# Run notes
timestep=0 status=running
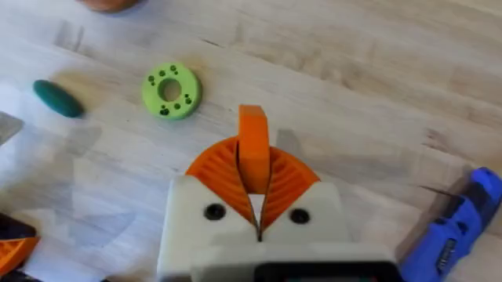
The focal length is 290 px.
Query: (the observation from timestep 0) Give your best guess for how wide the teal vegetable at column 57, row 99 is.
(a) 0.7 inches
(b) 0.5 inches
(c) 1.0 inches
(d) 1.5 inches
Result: (d) 1.5 inches
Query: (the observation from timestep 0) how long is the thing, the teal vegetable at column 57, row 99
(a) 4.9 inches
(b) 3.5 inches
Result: (b) 3.5 inches
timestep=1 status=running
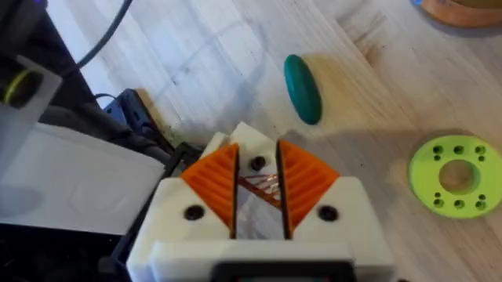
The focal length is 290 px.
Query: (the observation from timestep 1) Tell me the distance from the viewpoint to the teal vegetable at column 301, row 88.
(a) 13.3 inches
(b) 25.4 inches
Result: (a) 13.3 inches
